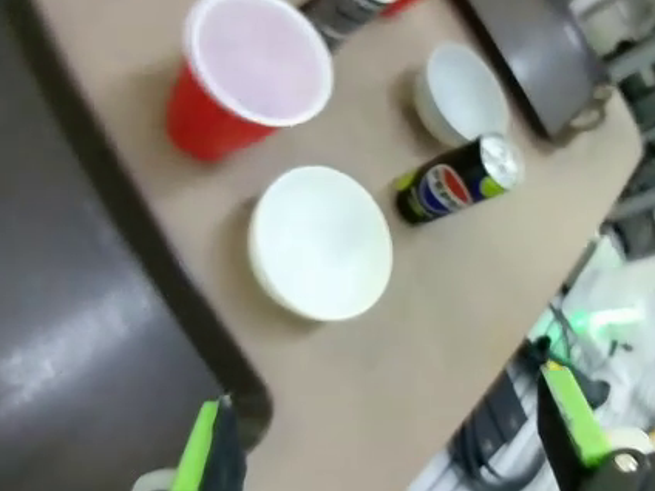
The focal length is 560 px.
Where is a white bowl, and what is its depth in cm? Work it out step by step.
Position in the image: (319, 233)
Edges: (320, 167), (320, 320)
Size in pixels = 320 - 167 = 153 px
Physical size ≈ 11.0 cm
Distance from the camera = focal length * physical size / size in pixels = 560 * 11.0 / 153 = 40.3 cm
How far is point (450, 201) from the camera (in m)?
0.459
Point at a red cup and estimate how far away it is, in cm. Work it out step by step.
Position in the image: (257, 76)
Edges: (172, 95), (315, 32)
Size in pixels = sqrt((315 - 172)^2 + (95 - 32)^2) = 156 px
Physical size ≈ 10.3 cm
Distance from the camera = focal length * physical size / size in pixels = 560 * 10.3 / 156 = 37.0 cm
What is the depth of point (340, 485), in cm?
38.0
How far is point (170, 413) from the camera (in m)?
0.326
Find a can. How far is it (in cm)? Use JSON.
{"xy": [473, 173], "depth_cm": 43.0}
